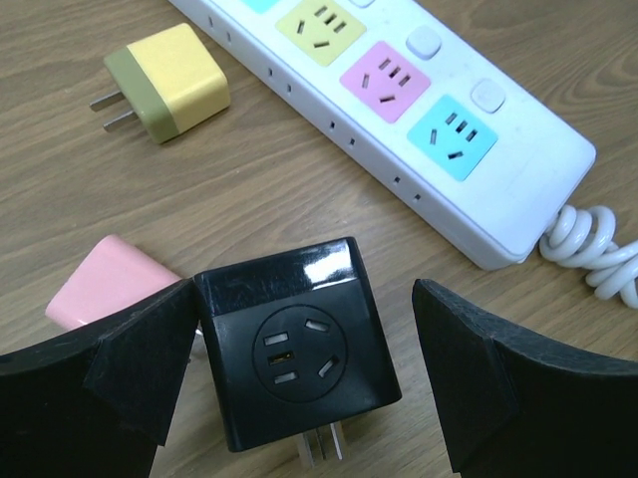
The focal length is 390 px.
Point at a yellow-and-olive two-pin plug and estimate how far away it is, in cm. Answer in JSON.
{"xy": [174, 80], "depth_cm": 17.8}
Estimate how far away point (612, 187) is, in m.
0.22
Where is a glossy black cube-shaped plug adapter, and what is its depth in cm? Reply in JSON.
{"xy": [294, 349], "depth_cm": 12.8}
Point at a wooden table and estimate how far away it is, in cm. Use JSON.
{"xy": [249, 199], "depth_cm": 19.7}
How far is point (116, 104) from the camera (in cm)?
20.1
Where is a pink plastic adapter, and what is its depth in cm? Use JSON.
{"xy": [105, 289], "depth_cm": 15.4}
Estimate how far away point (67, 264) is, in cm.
18.0
